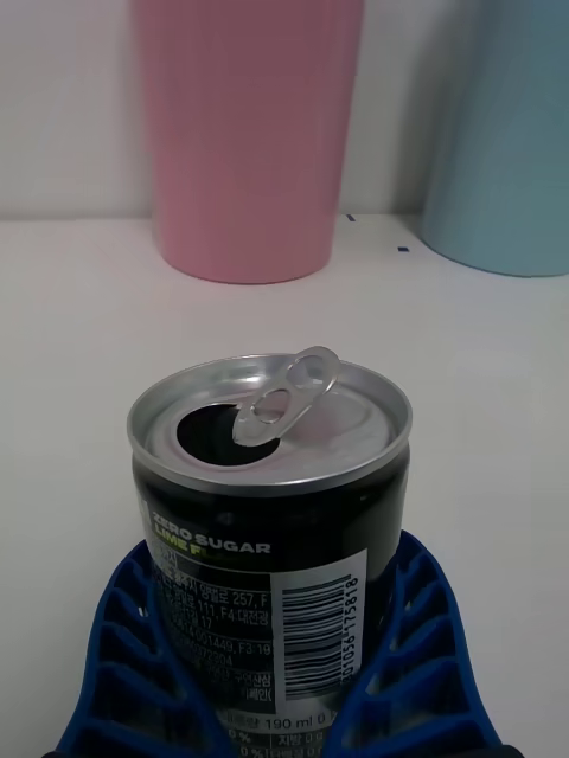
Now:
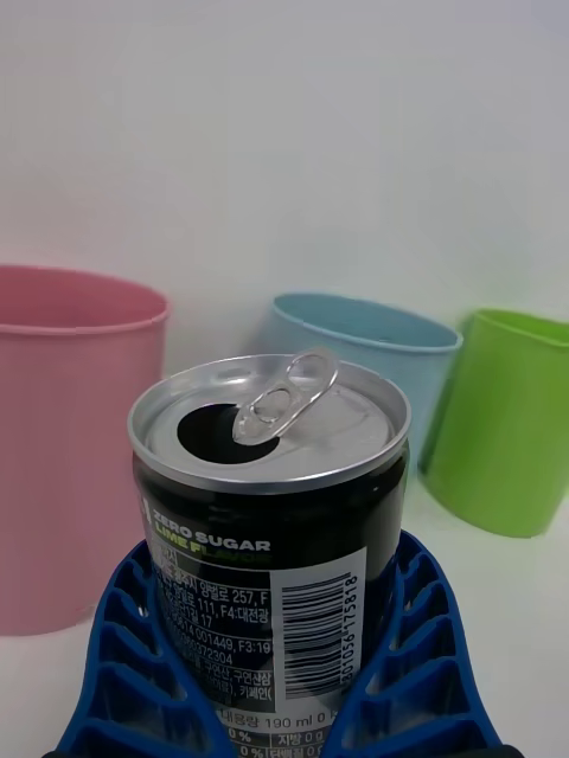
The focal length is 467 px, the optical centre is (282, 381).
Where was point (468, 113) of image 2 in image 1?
out of view
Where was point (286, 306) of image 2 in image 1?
out of view
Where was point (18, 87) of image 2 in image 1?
out of view
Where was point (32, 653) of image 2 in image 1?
[249, 307]
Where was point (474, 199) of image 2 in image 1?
out of view
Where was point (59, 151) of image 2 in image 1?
out of view
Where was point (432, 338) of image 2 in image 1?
out of view
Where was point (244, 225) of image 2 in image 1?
out of view
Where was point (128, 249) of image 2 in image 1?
out of view
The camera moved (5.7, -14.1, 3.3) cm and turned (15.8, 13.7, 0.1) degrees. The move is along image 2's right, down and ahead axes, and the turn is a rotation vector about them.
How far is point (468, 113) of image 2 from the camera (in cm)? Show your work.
Match in image 1: out of view, so can't triangulate
Depth by eye ~ 45.5 cm
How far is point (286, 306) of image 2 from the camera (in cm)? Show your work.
Match in image 1: out of view, so can't triangulate
Depth by eye ~ 43.0 cm
